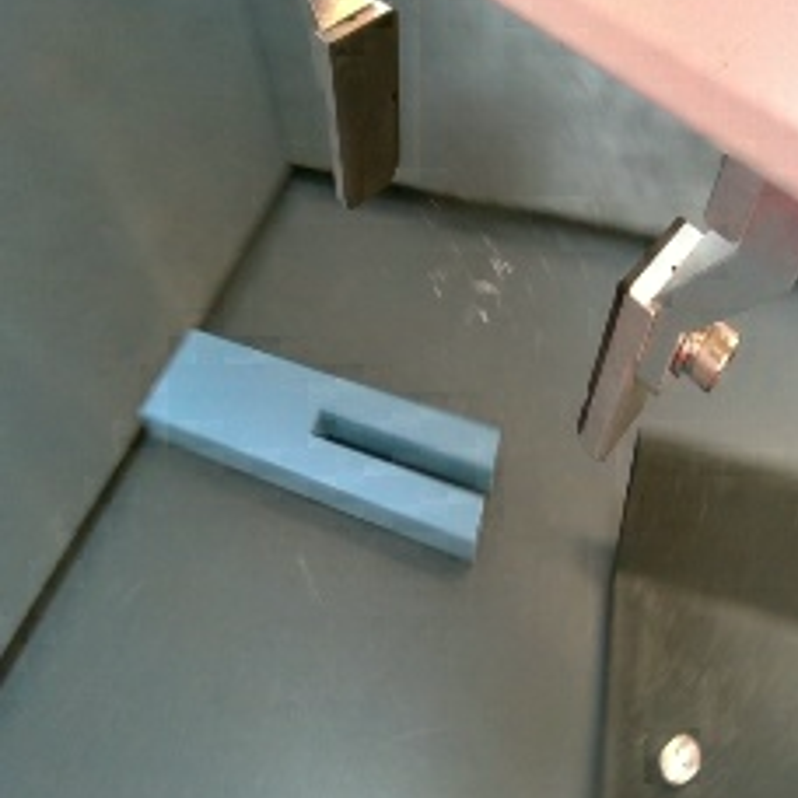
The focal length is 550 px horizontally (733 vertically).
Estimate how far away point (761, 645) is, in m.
0.189
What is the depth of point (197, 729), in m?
0.188
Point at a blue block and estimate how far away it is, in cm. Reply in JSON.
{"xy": [414, 470], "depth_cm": 23.2}
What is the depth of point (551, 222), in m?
0.303
